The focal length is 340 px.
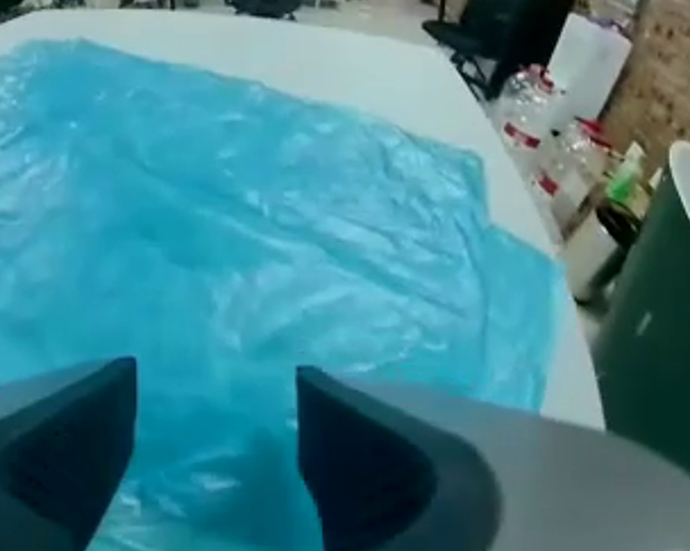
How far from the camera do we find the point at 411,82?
0.359 metres

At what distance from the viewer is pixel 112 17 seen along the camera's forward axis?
361 mm

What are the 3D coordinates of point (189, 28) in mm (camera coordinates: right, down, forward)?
(-196, -347, 362)

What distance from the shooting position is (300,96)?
286 millimetres

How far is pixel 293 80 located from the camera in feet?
1.004

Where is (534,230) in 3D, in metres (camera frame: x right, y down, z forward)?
(0.127, -0.025, 0.231)

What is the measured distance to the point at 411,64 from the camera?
1.316ft

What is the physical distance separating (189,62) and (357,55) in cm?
21.2

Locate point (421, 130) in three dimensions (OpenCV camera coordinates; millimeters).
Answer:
(71, -120, 288)

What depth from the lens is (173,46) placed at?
12.46 inches

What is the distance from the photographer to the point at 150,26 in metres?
0.350

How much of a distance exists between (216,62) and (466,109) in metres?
0.272

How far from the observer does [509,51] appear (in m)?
2.063

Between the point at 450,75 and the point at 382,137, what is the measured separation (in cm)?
23.1

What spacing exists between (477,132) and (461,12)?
8.675 feet

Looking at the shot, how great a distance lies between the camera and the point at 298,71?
0.322m
